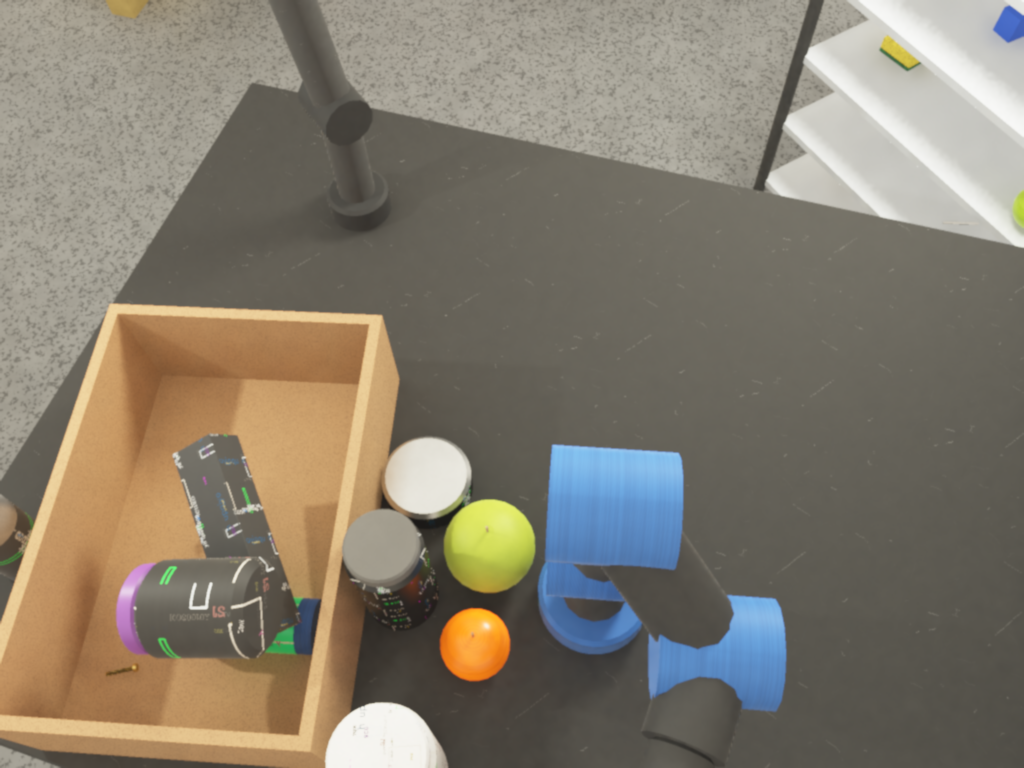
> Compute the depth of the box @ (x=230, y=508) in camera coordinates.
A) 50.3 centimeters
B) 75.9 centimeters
B) 75.9 centimeters
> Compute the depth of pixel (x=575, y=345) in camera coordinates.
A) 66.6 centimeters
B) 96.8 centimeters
B) 96.8 centimeters
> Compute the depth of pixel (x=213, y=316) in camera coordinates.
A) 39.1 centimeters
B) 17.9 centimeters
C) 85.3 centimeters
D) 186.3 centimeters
C) 85.3 centimeters
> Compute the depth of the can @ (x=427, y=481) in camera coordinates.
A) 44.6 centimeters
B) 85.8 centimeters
B) 85.8 centimeters
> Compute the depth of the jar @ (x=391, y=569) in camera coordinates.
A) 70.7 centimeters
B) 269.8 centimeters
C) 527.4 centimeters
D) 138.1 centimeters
A) 70.7 centimeters
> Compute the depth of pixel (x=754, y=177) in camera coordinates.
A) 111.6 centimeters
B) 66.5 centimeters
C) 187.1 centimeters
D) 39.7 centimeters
C) 187.1 centimeters
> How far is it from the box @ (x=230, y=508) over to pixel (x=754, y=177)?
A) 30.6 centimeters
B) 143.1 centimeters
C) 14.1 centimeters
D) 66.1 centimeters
B) 143.1 centimeters
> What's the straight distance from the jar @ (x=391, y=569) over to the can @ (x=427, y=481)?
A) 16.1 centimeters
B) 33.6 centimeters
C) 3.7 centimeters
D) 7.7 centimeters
A) 16.1 centimeters
